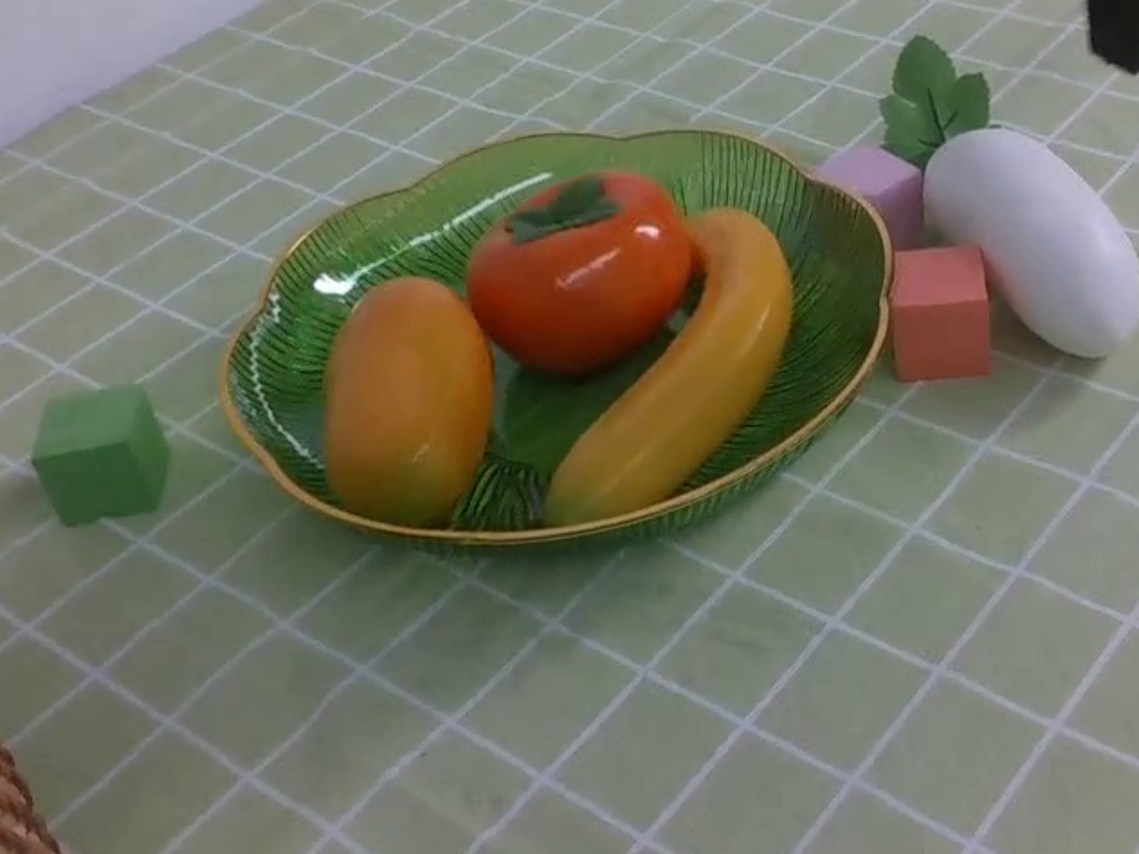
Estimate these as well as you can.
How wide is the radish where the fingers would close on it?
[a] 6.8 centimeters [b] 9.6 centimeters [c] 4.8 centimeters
[c]

